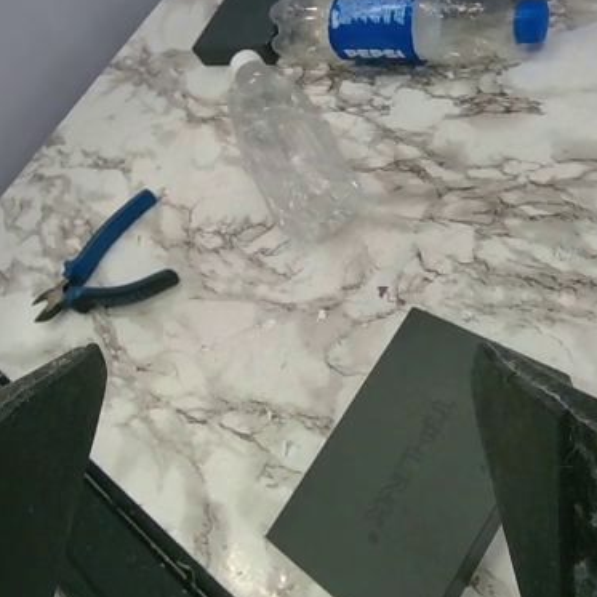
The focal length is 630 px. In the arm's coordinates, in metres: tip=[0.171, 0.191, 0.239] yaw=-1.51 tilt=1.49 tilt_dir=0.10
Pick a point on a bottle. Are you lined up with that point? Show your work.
Bottle: pixel (429, 24)
Going straight down, the gripper lands at: (482, 537)
Gap right in the image ≈ 0.026 m, after correcting for the viewing angle (in raw pixels, the point is left of the landing spot)
Gap up in the image ≈ 0.365 m
Image right, in the arm's axes = (cos(yaw), sin(yaw)) = (cos(-1.51), sin(-1.51)) = (0.061, -0.998)
Image up, in the arm's axes = (-sin(yaw), cos(yaw)) = (0.998, 0.061)
Move = gap right × image right + gap up × image up = 0.026 × (0.061, -0.998) + 0.365 × (0.998, 0.061) = (0.366, -0.004) m
Goal = tip + move = (0.171, 0.191) + (0.366, -0.004) = (0.537, 0.187) m
Distance to move = √(0.366² + (-0.004)²) = 0.366 m
Lined up (within 0.02 m)? 0.366 ≥ 0.02, so no
